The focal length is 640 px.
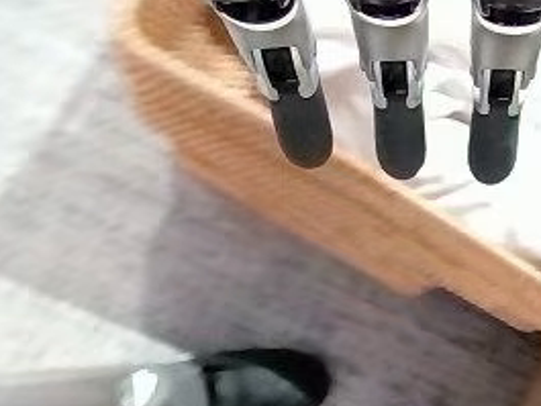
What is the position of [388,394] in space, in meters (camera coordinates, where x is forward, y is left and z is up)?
(0.590, -0.109, -0.184)

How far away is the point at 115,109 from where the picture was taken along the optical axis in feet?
2.107

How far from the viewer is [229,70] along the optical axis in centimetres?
53.2

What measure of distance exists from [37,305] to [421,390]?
344 mm

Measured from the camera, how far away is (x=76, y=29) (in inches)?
25.95

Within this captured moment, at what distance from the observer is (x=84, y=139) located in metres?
0.632

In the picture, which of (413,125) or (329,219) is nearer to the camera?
(413,125)

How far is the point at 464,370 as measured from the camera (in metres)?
0.602

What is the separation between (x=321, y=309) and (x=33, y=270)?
0.241 m

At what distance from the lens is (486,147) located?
0.163 meters

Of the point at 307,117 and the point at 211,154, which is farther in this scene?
the point at 211,154

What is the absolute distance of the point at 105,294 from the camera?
0.596 metres

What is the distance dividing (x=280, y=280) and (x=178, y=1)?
0.250m

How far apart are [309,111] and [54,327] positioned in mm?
473

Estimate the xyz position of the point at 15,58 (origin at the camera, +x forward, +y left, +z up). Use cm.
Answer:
(64.7, 20.9, 11.8)

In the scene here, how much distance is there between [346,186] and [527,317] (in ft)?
0.584

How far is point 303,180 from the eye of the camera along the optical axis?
0.468m

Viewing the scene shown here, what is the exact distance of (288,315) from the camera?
0.604 meters

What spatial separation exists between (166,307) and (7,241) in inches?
5.26

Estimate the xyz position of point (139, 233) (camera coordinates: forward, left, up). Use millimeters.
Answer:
(613, 111, -30)
